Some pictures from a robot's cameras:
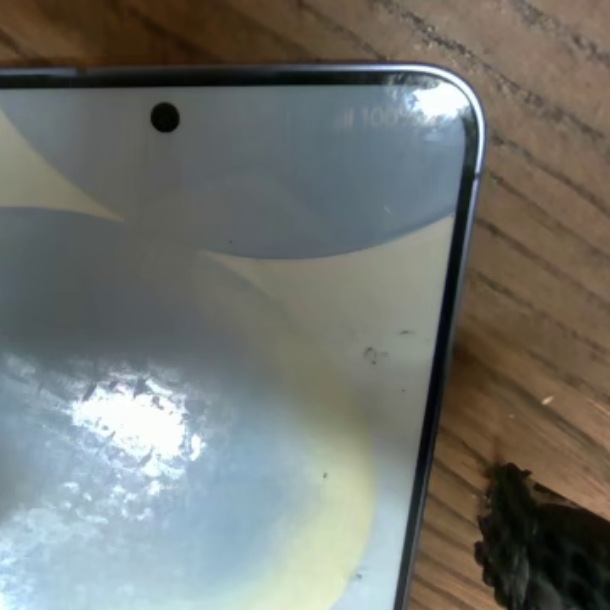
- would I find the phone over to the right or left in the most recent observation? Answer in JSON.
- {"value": "left"}
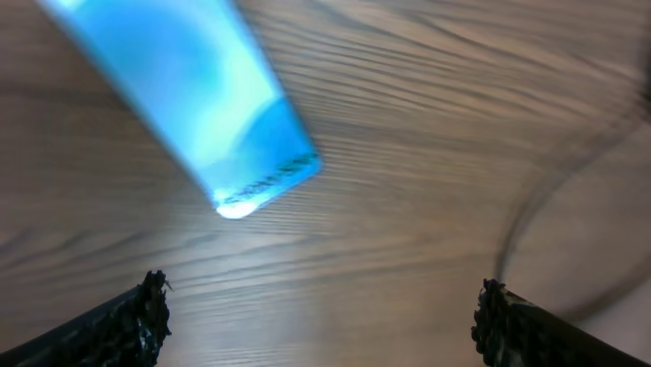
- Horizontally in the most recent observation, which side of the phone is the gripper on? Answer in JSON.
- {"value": "right"}
